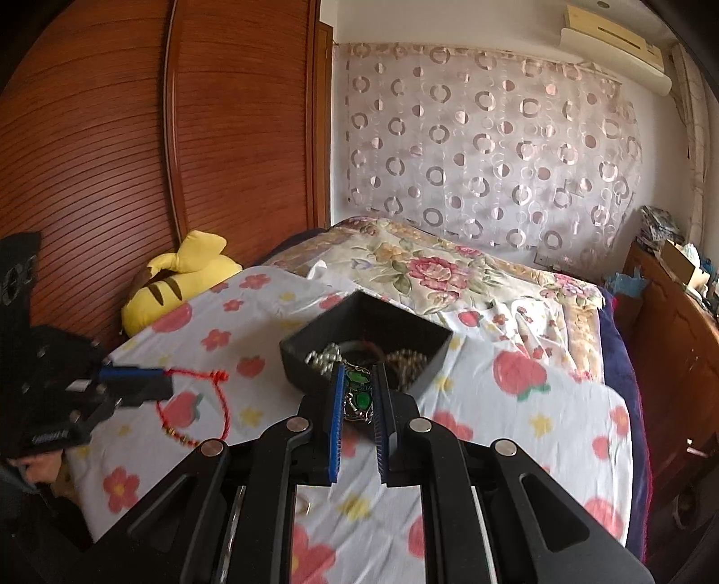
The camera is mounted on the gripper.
What depth would a depth sensor at the camera report for pixel column 366, row 322? Answer in a sentence. I'd say 0.339 meters.
Pixel column 191, row 355 — depth? Answer in a sentence. That's 0.313 meters.
Tell me the distance from the camera to pixel column 244, row 239. Tell me briefly. 1.037 meters, roughly.
Next, the distance between pixel column 161, row 235 and pixel column 244, row 239. Tell me briefly. Around 0.365 meters.
